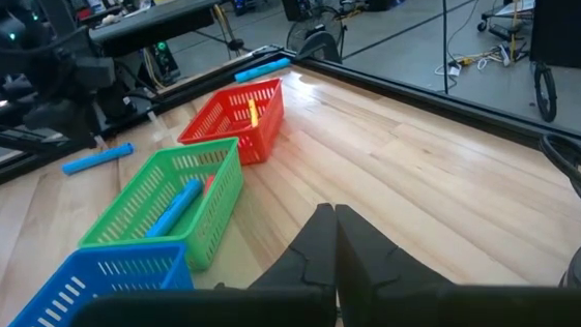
Distance from the spot at (105,10) to the spot at (352,171)? (Unit: mm)
It's about 3908 mm.
The spot at (326,269) vs the spot at (105,10): is the first one farther from the camera?
no
Estimate the distance between the camera and the spot at (561,209). (Unit: mm)
Roughly 255 mm.
Hey, which is nearer the camera, the spot at (189,232) or the spot at (260,168)?
That would be the spot at (189,232).
what depth is the spot at (420,34) at
(Unit: mm)
I'd estimate 3251 mm.
How far away does the spot at (352,171) sit from the point where this was shot? (Unit: mm)
It's roughly 367 mm from the lens.
Please determine how far apart the spot at (189,232) and the spot at (420,34) are. (Unit: mm)
Roughly 3540 mm in a straight line.
Report the point-to-point distance between the spot at (260,168) and the spot at (326,269). (Unit: mm)
Best guess: 363 mm.
